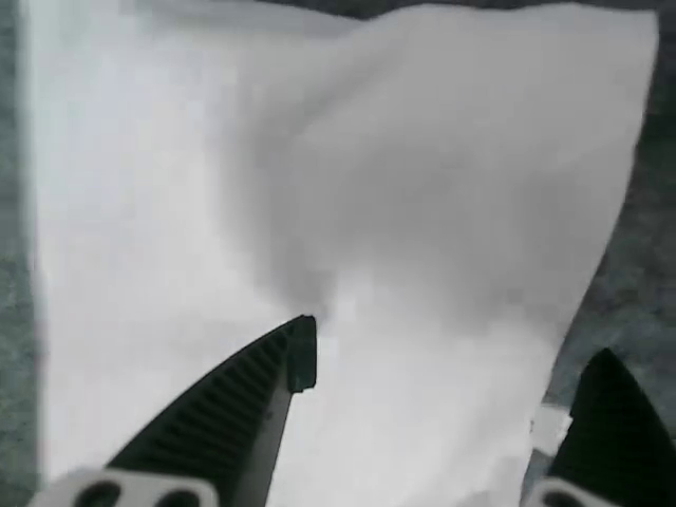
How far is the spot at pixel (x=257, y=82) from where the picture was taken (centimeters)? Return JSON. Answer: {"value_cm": 13.2}
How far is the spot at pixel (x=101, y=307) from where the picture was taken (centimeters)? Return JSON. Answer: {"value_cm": 15.7}
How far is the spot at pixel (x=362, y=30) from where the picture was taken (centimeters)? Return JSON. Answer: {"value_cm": 12.5}
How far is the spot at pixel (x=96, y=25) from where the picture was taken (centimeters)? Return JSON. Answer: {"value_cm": 13.2}
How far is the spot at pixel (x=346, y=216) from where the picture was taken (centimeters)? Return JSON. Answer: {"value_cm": 14.0}
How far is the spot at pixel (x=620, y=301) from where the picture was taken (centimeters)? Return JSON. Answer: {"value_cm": 13.9}
